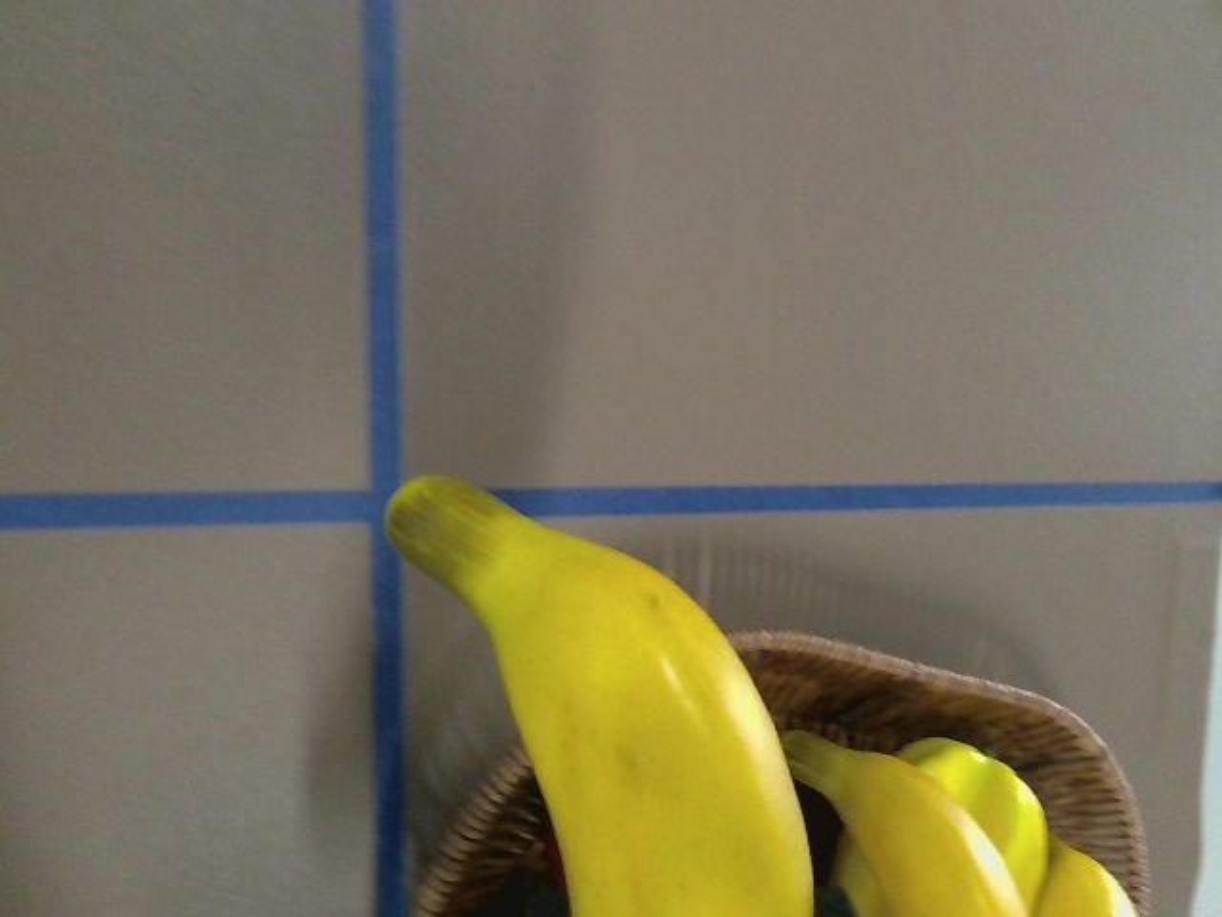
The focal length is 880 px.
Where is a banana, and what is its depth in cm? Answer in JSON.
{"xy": [652, 740], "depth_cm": 12.9}
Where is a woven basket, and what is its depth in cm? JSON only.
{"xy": [867, 698], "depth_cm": 31.8}
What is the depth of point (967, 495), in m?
0.348
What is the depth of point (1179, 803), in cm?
39.1
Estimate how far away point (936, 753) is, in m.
0.293
